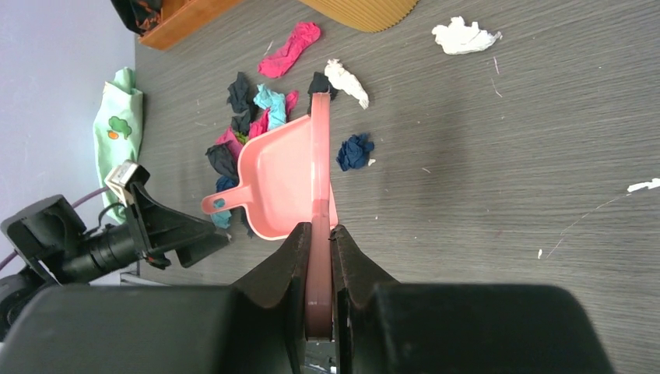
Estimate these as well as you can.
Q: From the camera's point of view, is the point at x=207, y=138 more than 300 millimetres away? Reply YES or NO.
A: YES
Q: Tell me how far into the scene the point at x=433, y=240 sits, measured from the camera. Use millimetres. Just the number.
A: 339
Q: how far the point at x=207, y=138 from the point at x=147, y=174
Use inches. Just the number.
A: 4.5
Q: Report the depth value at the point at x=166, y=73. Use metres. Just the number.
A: 0.656
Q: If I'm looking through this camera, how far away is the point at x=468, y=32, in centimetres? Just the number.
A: 30.2
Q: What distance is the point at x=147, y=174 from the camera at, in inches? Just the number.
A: 19.9
